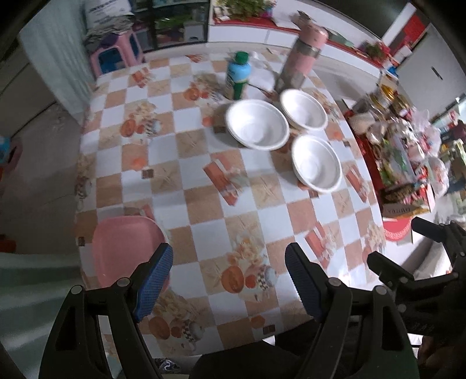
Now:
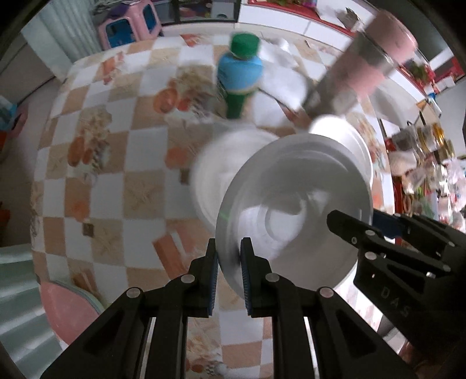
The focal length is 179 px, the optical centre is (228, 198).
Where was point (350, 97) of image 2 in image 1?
[300, 76]
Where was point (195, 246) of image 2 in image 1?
[232, 166]
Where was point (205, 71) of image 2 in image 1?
[211, 77]
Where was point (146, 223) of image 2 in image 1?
[197, 157]
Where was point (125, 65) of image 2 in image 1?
[152, 75]
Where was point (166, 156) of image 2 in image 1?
[202, 121]
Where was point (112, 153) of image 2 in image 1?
[162, 124]
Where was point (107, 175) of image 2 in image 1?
[161, 137]
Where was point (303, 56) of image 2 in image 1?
[268, 60]
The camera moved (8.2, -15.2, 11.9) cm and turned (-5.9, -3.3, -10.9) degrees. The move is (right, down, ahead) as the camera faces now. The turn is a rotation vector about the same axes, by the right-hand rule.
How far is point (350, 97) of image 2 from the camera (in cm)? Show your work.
Same point in image 1: (300, 76)
Lens distortion: too large to triangulate
Depth ≈ 17.0 cm
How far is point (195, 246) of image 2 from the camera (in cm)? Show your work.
Same point in image 1: (232, 166)
Lens distortion: small
Corrected for the turn = (232, 166) rotated by (5.9, 3.3, 10.9) degrees = (250, 149)
Parallax in y = 149 - 246 = -97 px
Pixels from centre = 149 - 198 = -49 px
Depth = (focal length * move down - pixels from centre * move ahead) / parallax = (179 * (-15.2) - (-49) * 11.9) / (-97) = (-2720.8 - (-583.1)) / (-97) = -2137.7 / (-97) = 22.0 cm
